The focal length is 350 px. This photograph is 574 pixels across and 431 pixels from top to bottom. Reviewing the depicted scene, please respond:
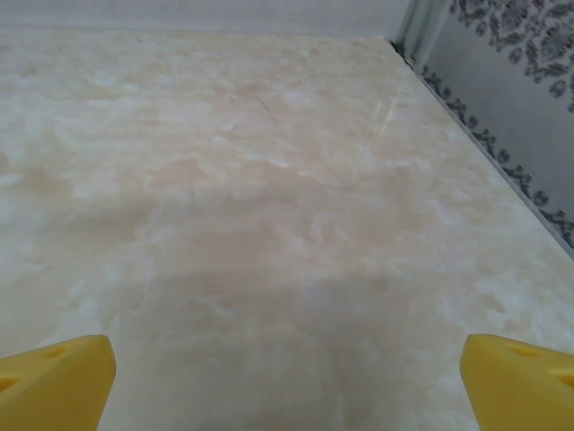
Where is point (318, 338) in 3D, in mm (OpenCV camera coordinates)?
(16, 61, 179)

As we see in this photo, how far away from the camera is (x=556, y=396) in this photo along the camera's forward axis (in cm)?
6.3

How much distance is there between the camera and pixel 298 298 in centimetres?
19.2

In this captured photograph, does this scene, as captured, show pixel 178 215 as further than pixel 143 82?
No

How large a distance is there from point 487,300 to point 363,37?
35.0 cm

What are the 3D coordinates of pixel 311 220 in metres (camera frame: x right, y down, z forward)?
(0.016, 0.001, 0.229)

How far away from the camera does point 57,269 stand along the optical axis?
184 millimetres

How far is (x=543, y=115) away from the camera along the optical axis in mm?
319

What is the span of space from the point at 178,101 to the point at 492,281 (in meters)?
0.270

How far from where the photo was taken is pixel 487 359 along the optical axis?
0.083 meters

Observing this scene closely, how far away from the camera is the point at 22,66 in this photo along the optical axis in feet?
0.973

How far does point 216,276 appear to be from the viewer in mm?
195

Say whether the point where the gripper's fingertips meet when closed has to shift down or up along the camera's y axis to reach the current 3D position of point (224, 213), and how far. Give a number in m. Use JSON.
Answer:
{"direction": "up", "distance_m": 0.039}

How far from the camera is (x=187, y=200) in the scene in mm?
226

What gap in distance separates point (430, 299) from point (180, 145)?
198 mm

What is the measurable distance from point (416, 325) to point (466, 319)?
3.1cm

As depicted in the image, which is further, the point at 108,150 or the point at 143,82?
the point at 143,82

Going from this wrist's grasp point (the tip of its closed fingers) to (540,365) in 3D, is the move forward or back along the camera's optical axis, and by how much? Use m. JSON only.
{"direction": "back", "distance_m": 0.021}

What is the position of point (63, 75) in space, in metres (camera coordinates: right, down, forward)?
(-0.190, -0.121, 0.296)

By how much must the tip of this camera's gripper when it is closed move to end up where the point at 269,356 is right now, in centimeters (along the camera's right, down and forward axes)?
(-0.9, 3.1, 7.7)

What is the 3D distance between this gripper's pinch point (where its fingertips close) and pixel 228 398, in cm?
8.2

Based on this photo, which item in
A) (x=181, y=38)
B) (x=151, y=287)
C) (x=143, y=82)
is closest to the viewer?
(x=151, y=287)

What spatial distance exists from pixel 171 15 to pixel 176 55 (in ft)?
0.288

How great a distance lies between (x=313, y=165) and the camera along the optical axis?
26.4cm

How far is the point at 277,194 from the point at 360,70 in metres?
0.211

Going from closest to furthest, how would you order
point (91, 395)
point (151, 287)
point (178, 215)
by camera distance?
point (91, 395) → point (151, 287) → point (178, 215)

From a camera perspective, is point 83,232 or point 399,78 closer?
point 83,232
